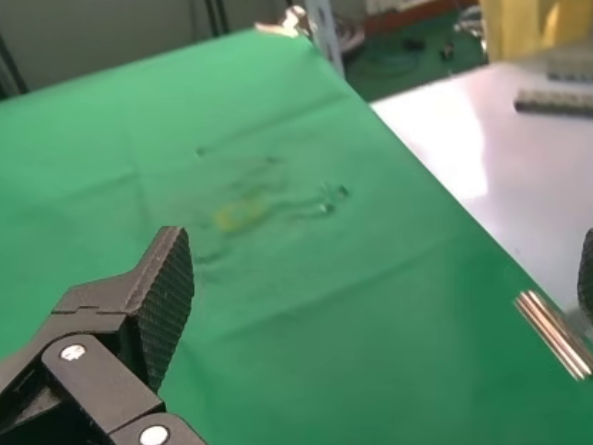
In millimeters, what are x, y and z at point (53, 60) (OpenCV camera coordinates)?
(-954, -641, 2542)

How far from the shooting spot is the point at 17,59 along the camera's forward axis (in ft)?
8.205

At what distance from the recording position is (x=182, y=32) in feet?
8.560

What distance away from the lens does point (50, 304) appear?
1.777ft

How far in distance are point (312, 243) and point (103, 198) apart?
243 millimetres

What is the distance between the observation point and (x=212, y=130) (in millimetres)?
705

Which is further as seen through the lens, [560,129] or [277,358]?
[560,129]

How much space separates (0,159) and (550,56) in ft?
2.483

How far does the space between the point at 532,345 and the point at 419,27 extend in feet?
8.681

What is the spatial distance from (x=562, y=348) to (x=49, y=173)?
21.98 inches

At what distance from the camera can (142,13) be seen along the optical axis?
2.527 meters

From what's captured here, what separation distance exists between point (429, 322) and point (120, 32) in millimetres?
2400

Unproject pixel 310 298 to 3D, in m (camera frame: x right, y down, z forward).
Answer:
(0.012, 0.058, 0.481)

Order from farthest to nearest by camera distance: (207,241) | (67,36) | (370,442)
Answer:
(67,36), (207,241), (370,442)

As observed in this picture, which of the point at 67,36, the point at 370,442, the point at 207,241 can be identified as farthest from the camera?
the point at 67,36

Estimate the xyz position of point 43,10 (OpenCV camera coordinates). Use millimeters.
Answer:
(-952, -803, 2430)

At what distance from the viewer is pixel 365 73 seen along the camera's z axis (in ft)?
8.521

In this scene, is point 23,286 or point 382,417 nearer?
point 382,417

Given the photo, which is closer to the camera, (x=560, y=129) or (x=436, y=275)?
(x=436, y=275)

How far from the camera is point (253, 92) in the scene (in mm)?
757

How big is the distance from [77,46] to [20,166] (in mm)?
1994

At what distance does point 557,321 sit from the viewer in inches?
15.93

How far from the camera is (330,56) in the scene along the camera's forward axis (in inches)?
32.66
